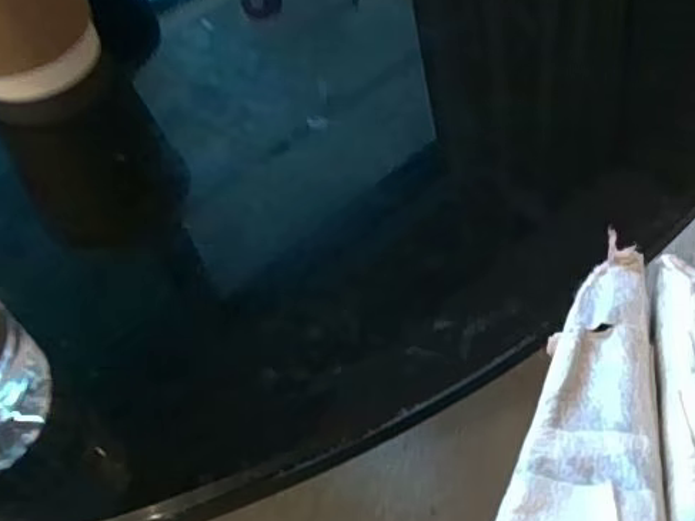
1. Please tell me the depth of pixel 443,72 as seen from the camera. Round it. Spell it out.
forty-three centimetres
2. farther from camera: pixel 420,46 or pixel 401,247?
pixel 420,46
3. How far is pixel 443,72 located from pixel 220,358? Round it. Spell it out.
seventeen centimetres
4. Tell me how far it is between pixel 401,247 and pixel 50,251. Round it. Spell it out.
fourteen centimetres
